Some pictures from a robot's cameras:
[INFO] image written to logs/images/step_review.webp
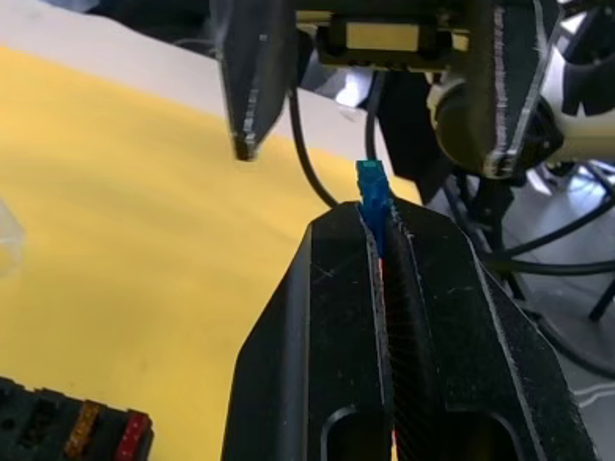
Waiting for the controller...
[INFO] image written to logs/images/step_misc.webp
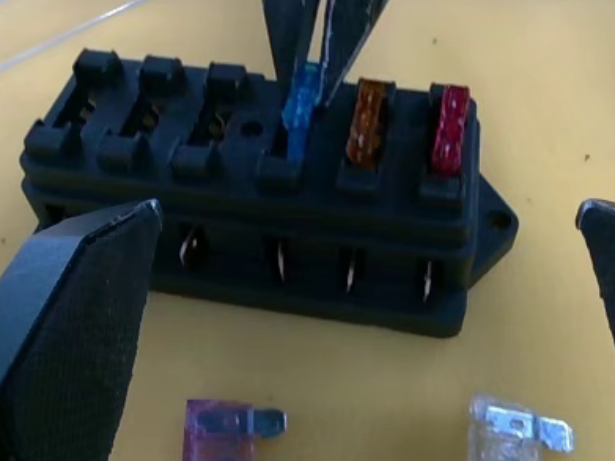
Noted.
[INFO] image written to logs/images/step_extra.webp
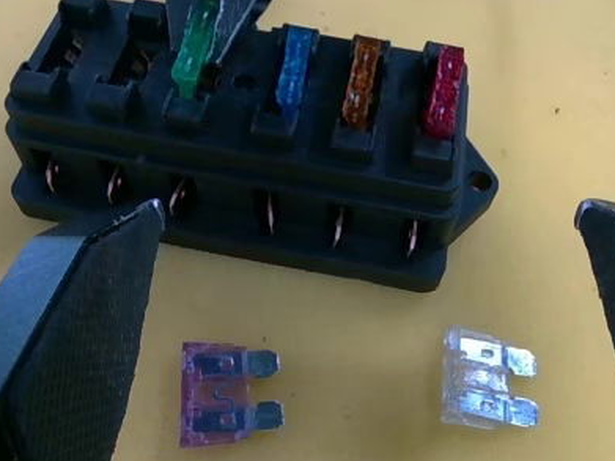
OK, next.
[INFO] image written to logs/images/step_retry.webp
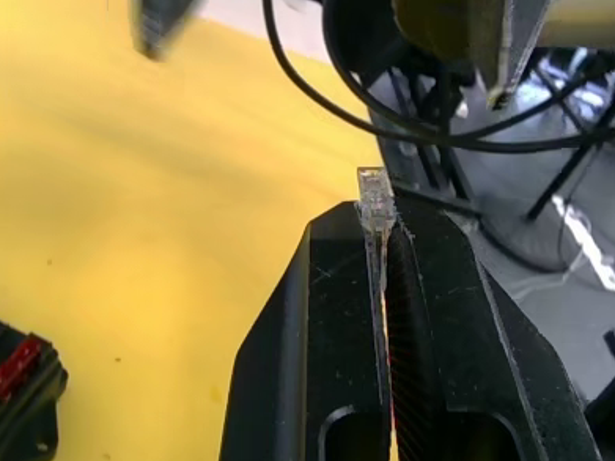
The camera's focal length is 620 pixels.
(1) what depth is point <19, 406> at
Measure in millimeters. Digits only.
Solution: 186
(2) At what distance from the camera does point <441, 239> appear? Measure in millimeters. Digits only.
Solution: 78
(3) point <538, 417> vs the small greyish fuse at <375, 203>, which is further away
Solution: small greyish fuse at <375, 203>
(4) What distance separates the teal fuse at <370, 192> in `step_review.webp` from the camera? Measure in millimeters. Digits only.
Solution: 93
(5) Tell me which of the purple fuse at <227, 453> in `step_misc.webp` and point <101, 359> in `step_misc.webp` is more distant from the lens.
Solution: purple fuse at <227, 453> in `step_misc.webp`
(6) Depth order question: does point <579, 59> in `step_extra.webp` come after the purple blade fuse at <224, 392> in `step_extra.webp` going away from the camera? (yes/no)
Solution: yes
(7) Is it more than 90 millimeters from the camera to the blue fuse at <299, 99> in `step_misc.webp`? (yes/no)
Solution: yes
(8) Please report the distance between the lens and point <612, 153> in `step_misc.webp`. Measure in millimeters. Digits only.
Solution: 163
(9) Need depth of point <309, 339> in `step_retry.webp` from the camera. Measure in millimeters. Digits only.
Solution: 65
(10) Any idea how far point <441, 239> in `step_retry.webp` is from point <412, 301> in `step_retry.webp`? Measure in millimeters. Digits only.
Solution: 12
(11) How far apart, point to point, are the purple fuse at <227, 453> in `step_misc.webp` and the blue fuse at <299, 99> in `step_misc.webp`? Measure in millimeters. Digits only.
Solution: 71
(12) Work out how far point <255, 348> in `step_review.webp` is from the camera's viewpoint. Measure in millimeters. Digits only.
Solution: 67
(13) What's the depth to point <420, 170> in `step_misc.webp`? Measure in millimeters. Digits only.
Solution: 126
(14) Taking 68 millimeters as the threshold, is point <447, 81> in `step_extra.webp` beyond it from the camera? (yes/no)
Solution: yes
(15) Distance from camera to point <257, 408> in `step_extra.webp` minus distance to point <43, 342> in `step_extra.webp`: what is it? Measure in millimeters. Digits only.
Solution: 61
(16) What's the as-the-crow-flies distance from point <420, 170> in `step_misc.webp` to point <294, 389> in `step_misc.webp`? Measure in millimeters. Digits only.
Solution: 53
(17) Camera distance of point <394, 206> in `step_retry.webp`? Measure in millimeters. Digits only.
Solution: 86
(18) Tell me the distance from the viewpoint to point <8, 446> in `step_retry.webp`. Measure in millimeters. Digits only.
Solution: 188
